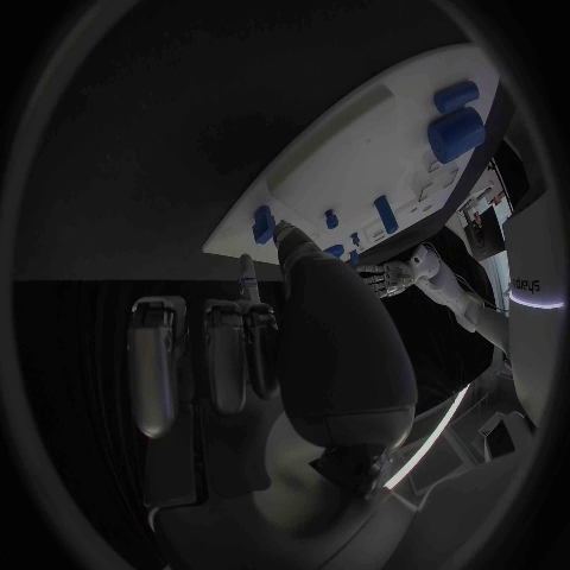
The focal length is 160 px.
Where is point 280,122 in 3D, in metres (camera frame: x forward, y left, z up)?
(0.087, 0.001, 0.089)

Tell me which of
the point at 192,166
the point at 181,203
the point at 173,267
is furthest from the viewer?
the point at 173,267

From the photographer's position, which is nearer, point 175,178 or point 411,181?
point 175,178

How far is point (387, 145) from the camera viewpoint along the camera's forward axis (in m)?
0.094

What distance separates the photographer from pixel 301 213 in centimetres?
15.4

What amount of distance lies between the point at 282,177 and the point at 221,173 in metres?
0.049

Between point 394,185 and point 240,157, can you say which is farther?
point 394,185

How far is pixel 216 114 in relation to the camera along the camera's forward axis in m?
0.070

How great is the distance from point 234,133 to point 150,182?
0.071m

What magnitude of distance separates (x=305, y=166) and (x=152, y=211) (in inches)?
5.30

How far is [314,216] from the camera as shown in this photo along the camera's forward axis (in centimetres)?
16.6

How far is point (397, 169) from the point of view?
4.80 inches

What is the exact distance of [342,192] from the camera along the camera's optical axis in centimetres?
14.0

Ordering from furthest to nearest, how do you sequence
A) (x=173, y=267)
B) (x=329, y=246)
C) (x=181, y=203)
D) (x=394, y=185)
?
(x=329, y=246) → (x=173, y=267) → (x=394, y=185) → (x=181, y=203)

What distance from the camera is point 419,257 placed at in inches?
14.92

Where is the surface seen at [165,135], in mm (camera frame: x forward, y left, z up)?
(66, 72, 74)

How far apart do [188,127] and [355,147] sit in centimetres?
11.5

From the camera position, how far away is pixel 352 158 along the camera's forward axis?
0.103 meters

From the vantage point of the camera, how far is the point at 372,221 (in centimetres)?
25.4

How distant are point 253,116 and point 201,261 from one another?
0.176 metres

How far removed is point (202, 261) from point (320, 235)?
0.606 feet

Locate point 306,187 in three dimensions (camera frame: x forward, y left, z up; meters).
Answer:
(0.122, -0.021, 0.065)

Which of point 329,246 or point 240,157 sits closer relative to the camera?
point 240,157
